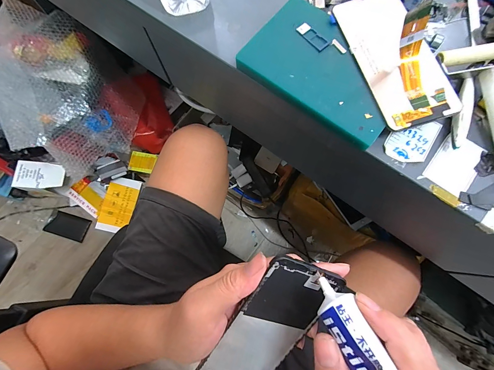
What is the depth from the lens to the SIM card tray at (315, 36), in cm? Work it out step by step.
Edges: (300, 25), (326, 48)
Physical size parallel to the image plane ≈ 3.7 cm
Apparent size = √((326 − 300)² + (48 − 25)²) = 35 px
Focal length ≈ 240 px
Depth = focal length × physical size / apparent size = 240 × 3.7 / 35 = 25.4 cm
